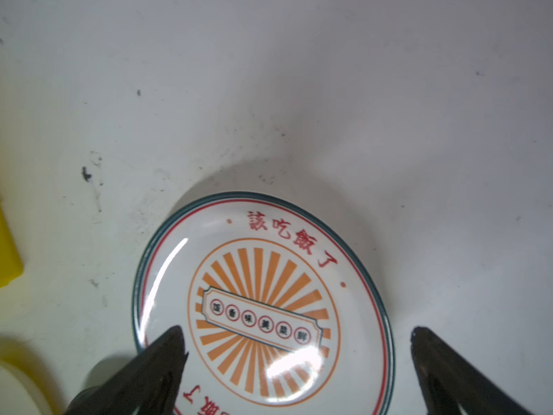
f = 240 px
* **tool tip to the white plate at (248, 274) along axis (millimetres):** 66
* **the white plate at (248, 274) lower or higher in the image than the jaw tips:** higher
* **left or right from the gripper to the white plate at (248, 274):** left
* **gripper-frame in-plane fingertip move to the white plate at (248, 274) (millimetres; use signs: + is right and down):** -32, 28
